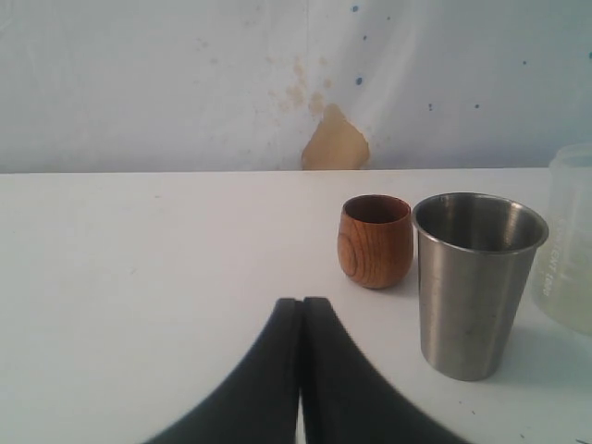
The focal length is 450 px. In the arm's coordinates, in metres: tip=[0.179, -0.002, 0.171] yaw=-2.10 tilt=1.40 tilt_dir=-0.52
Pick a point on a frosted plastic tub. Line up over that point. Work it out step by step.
Frosted plastic tub: pixel (573, 240)
Spot straight below the gripper: below the image
Gap right in the image: about 0.215 m
Gap up in the image: about 0.211 m
Image right, in the arm's axes = (cos(yaw), sin(yaw)) = (cos(-2.10), sin(-2.10)) = (-0.505, -0.863)
Image up, in the arm's axes = (-sin(yaw), cos(yaw)) = (0.863, -0.505)
Move = gap right * image right + gap up * image up = 0.215 * (-0.505, -0.863) + 0.211 * (0.863, -0.505) = (0.074, -0.292) m
New position = tip + move = (0.179, -0.002) + (0.074, -0.292) = (0.253, -0.294) m
Length of the move = sqrt(0.074^2 + (-0.292)^2) = 0.301 m
Lined up to begin with (within 0.02 m)? 0.301 >= 0.02, so no
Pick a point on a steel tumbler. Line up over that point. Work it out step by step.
Steel tumbler: pixel (476, 277)
Spot straight below the gripper: below the image
Gap right in the image: about 0.112 m
Gap up in the image: about 0.143 m
Image right, in the arm's axes = (cos(yaw), sin(yaw)) = (cos(-2.10), sin(-2.10)) = (-0.505, -0.863)
Image up, in the arm's axes = (-sin(yaw), cos(yaw)) = (0.863, -0.505)
Move = gap right * image right + gap up * image up = 0.112 * (-0.505, -0.863) + 0.143 * (0.863, -0.505) = (0.067, -0.169) m
New position = tip + move = (0.179, -0.002) + (0.067, -0.169) = (0.246, -0.171) m
Length of the move = sqrt(0.067^2 + (-0.169)^2) = 0.182 m
Lined up to begin with (within 0.02 m)? 0.182 >= 0.02, so no
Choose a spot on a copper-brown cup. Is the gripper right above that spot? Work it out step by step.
Copper-brown cup: pixel (374, 240)
Spot straight below the gripper: below the image
Gap right in the image: about 0.065 m
Gap up in the image: about 0.247 m
Image right, in the arm's axes = (cos(yaw), sin(yaw)) = (cos(-2.10), sin(-2.10)) = (-0.505, -0.863)
Image up, in the arm's axes = (-sin(yaw), cos(yaw)) = (0.863, -0.505)
Move = gap right * image right + gap up * image up = 0.065 * (-0.505, -0.863) + 0.247 * (0.863, -0.505) = (0.180, -0.181) m
New position = tip + move = (0.179, -0.002) + (0.180, -0.181) = (0.359, -0.183) m
Length of the move = sqrt(0.180^2 + (-0.181)^2) = 0.255 m
Lined up (within 0.02 m)? 0.255 >= 0.02, so no
